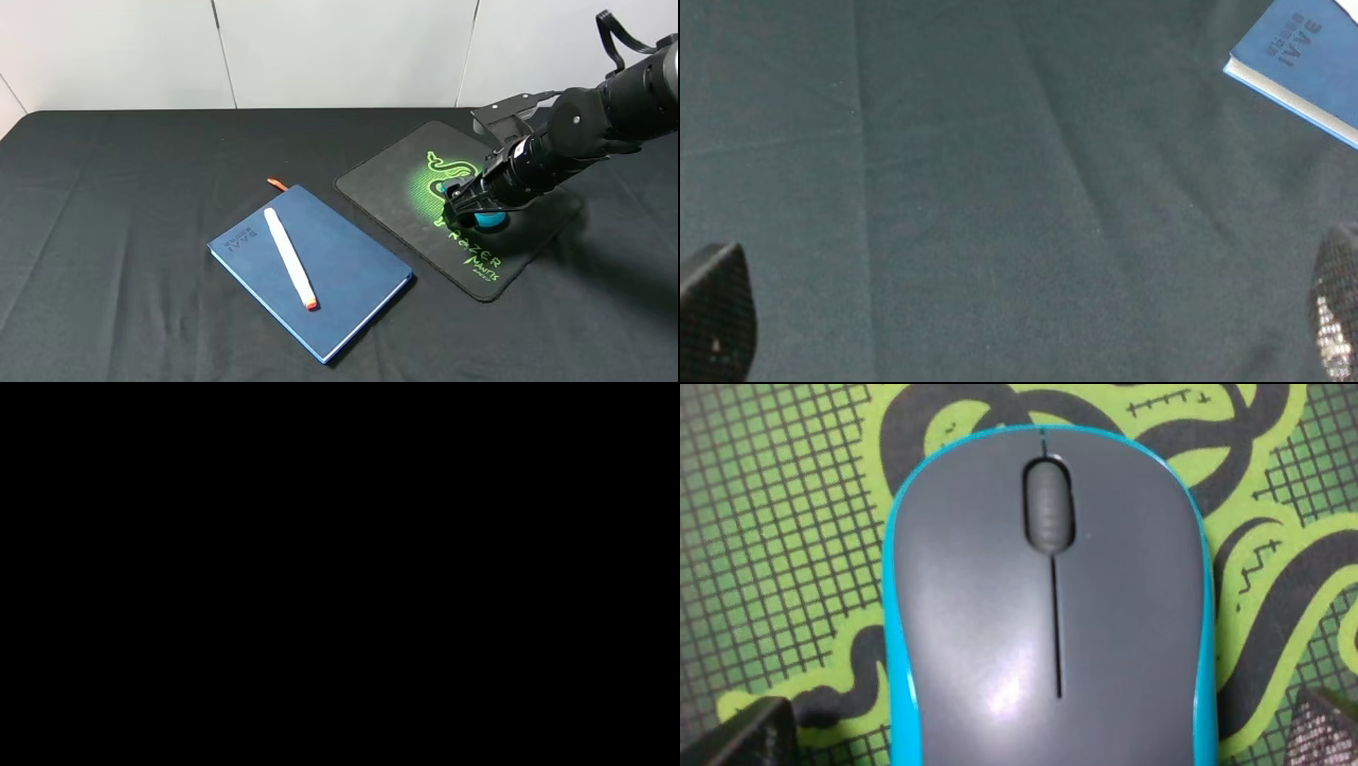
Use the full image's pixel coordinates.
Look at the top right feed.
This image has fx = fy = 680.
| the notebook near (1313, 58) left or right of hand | right |
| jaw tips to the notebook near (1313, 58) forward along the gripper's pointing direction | 0.302 metres |
